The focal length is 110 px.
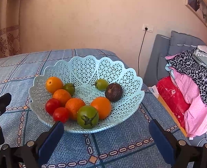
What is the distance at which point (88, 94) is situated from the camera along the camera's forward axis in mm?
237

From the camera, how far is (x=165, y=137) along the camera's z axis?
0.222ft

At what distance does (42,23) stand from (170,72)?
5.262 ft

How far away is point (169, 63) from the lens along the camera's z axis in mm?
1163

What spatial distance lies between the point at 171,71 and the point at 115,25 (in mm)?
886

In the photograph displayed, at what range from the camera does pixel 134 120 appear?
0.191m

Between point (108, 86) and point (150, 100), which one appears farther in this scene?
point (150, 100)

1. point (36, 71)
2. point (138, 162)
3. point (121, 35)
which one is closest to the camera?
point (138, 162)

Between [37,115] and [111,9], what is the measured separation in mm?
1229

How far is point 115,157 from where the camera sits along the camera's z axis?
127 mm

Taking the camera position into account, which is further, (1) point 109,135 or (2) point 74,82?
(2) point 74,82

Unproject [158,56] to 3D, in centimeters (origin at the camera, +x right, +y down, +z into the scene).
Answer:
(76.3, -39.0, 129.3)

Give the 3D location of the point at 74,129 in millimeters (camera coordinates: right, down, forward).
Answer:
(-35, 54, 114)

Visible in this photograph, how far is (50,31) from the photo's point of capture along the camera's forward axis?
939 millimetres

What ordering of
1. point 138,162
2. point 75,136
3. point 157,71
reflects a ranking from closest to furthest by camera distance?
1. point 138,162
2. point 75,136
3. point 157,71

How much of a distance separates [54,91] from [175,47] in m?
1.534

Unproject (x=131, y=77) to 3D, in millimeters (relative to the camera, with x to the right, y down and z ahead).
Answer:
(61, -15, 228)

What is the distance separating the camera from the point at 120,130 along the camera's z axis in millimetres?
167

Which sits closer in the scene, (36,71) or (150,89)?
(36,71)

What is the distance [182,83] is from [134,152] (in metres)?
1.190

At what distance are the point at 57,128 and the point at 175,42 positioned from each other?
1.559 m

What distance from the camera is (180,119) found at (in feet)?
2.851

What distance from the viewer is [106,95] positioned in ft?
0.722
